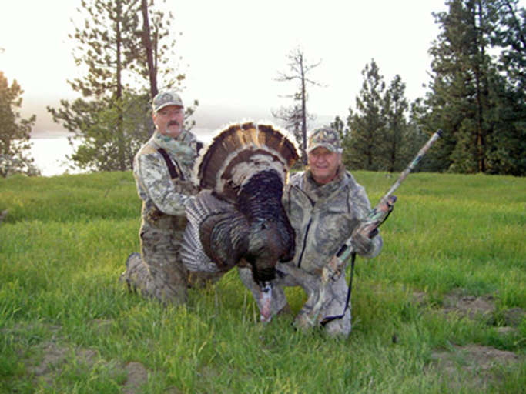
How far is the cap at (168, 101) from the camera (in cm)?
338.0
